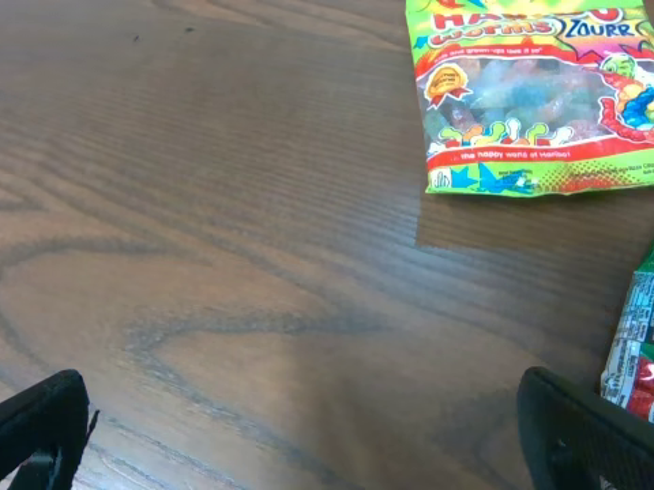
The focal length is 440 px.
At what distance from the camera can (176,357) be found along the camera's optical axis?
0.19 m

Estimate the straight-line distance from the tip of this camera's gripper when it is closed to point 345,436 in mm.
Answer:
91

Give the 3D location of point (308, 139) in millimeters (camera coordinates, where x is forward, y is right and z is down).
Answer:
(251, -11, -60)

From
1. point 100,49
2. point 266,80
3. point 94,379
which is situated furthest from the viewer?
point 100,49

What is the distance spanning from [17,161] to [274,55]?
6.78 inches

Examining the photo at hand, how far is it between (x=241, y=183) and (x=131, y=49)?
149mm

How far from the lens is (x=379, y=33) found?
295 millimetres

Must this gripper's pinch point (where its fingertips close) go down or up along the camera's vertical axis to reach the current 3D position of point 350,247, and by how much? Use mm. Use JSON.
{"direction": "up", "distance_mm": 33}

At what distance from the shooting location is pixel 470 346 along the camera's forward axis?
0.19 metres

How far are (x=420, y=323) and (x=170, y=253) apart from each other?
12.4 cm

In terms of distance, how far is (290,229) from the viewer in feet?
0.73

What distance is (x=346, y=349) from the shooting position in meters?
0.19

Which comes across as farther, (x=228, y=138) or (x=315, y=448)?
(x=228, y=138)

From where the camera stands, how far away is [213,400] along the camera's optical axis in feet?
0.60

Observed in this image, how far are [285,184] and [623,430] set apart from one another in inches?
7.45

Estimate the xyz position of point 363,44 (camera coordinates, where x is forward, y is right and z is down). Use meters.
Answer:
(0.290, 0.023, -0.131)

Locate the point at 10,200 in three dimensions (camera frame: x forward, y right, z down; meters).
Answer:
(0.235, -0.178, -0.025)

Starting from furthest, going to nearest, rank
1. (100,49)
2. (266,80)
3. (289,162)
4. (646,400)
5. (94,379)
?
(100,49), (266,80), (289,162), (94,379), (646,400)

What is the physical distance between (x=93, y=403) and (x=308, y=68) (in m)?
0.22

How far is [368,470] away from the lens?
0.17 meters

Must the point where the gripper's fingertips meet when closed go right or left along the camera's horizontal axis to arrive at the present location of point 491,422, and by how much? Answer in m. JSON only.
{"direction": "right", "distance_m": 0.071}

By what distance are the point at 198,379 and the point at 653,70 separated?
10.78 inches

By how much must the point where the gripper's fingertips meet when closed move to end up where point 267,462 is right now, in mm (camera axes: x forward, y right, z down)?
(76, -16, 50)

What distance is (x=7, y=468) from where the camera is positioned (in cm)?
7.0

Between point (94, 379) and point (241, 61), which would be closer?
point (94, 379)

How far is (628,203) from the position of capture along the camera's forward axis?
225 millimetres

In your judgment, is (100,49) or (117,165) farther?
(100,49)
